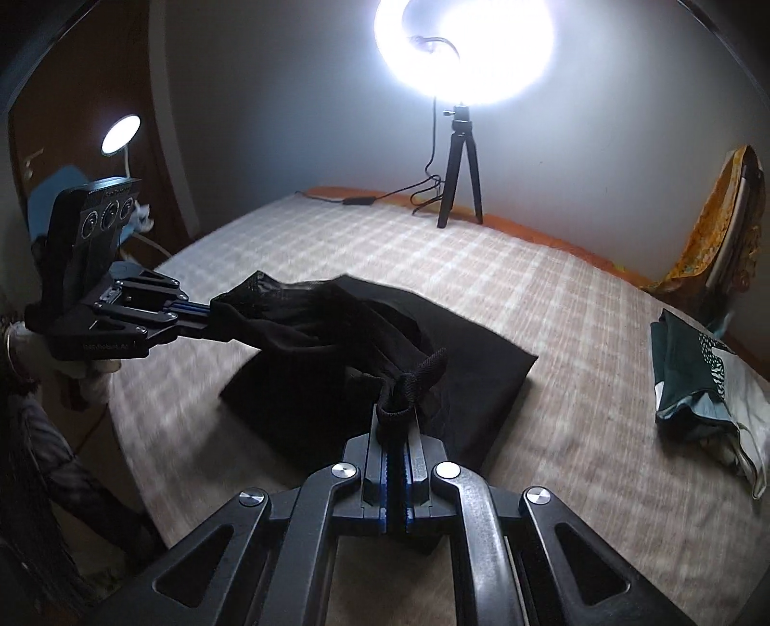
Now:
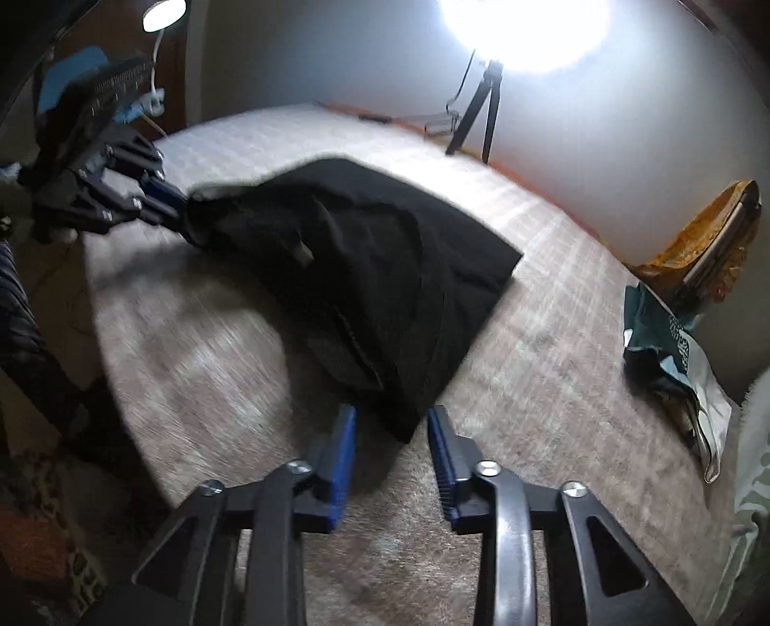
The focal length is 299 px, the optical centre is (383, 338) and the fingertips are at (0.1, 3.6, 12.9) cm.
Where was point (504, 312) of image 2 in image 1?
[524, 433]
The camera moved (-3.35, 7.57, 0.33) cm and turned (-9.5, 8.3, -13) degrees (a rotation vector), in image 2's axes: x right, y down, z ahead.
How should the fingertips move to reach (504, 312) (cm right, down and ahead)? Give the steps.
Same point in image 1: (524, 433)
Lens distortion: too large to triangulate
Depth ≈ 22.2 cm
Right of the camera ≈ 9.5 cm
Down from the camera ≈ -2.0 cm
Offset = (right, down, depth) - fingertips = (9.5, -2.0, 22.2) - (0.1, 3.6, 12.9) = (9.4, -5.6, 9.3) cm
If I closed now, would that point be between the fingertips? no
